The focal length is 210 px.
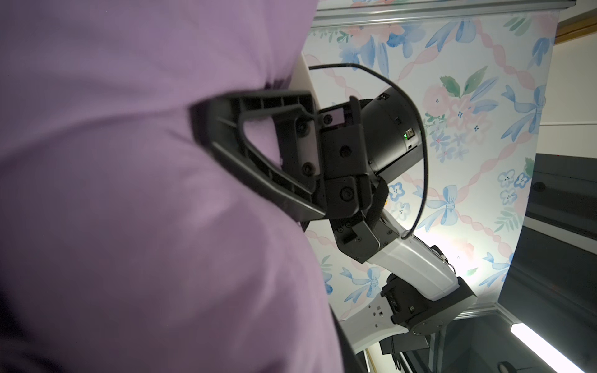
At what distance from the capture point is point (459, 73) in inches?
24.58

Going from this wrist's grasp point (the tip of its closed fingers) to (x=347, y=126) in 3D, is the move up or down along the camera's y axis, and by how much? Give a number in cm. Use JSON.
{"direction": "up", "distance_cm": 8.7}

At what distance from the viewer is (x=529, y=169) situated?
69.7 cm

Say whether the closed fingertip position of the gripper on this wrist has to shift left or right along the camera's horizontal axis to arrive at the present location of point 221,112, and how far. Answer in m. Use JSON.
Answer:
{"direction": "left", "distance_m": 0.019}

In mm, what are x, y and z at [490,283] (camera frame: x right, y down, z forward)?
(767, 342, 815)

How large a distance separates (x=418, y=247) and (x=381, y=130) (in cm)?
19.3

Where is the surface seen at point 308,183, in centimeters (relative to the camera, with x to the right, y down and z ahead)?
(0.7, -0.3, 10.8)

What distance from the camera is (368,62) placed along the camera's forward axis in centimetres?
61.8

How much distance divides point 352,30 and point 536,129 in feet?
2.160

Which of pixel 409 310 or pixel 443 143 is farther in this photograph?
pixel 443 143

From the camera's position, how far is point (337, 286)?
0.840 metres

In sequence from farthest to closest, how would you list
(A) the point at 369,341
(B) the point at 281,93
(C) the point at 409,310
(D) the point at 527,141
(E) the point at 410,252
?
(D) the point at 527,141 → (A) the point at 369,341 → (C) the point at 409,310 → (E) the point at 410,252 → (B) the point at 281,93

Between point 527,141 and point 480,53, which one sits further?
point 527,141

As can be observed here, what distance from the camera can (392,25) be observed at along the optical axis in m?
0.595

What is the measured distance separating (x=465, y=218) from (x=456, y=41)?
535 millimetres

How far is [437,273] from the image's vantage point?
0.305 meters

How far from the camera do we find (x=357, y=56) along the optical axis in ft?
2.017

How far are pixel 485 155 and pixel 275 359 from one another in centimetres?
90.2

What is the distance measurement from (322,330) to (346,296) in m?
0.892

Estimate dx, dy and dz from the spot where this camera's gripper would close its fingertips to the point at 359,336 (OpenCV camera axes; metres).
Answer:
(0.130, 0.225, 0.322)

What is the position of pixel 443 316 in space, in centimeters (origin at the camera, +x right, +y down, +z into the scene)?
(24.1, 19.4, 33.8)

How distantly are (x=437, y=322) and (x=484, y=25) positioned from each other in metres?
0.753

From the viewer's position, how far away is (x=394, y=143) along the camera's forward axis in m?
0.174

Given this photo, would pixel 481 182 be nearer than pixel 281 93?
No

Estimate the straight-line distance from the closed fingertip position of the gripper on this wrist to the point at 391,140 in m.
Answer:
0.143

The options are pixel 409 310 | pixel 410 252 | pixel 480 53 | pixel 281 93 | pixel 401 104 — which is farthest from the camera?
pixel 480 53

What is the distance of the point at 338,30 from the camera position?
59.8 cm
